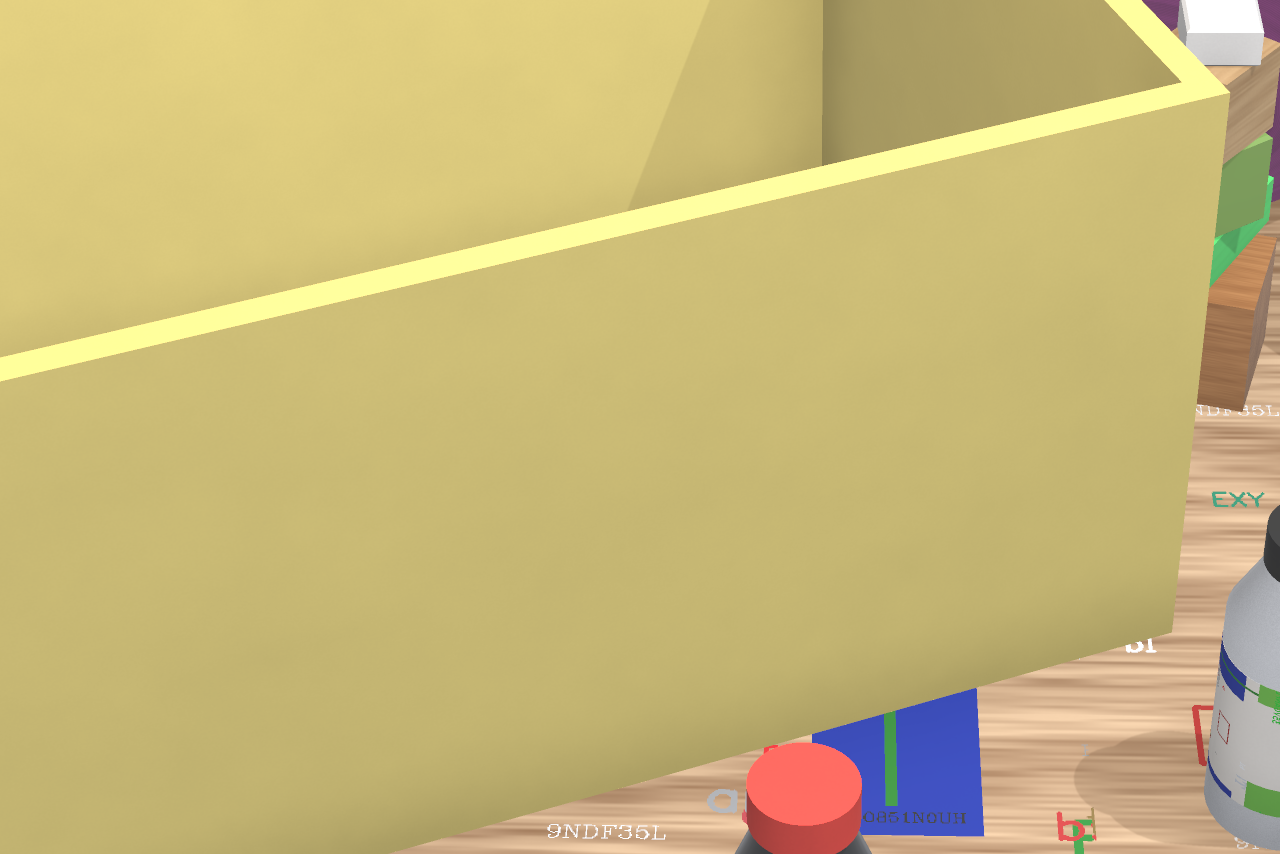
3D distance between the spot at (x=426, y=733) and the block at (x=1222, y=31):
37 cm
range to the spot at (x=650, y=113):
120 cm
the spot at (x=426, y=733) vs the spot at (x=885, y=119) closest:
the spot at (x=426, y=733)
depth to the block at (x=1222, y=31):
105 cm
